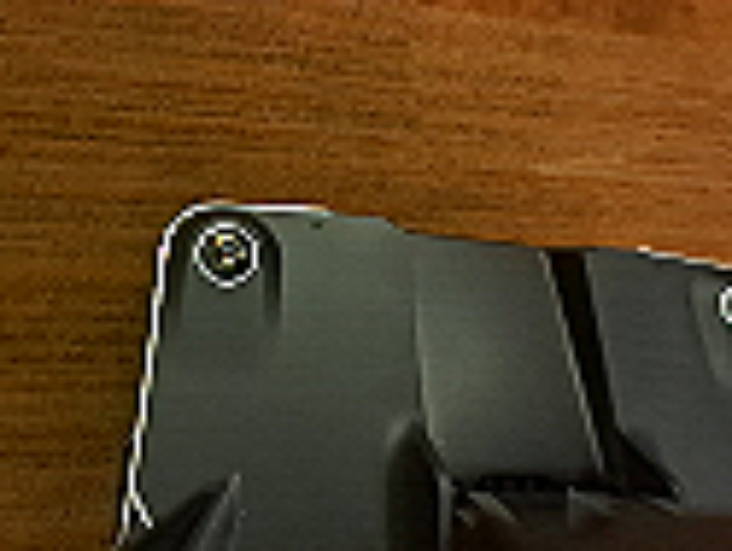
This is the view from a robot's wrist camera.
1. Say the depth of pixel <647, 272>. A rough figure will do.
58 centimeters
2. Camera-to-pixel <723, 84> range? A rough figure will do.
105 centimeters
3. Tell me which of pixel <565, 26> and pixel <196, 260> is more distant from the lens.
pixel <565, 26>
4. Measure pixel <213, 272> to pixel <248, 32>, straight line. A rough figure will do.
50 centimeters
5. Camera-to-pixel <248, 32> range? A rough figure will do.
79 centimeters
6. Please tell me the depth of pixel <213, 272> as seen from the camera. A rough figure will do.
44 centimeters
